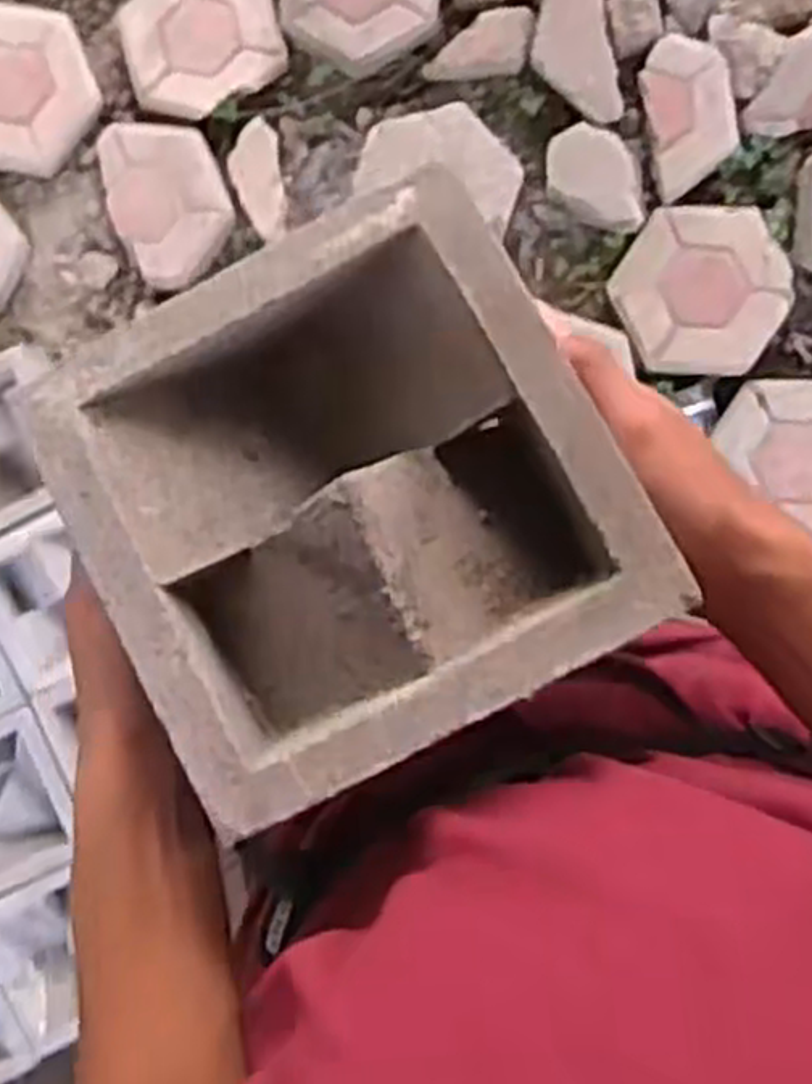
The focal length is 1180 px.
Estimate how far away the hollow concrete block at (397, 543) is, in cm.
47.1
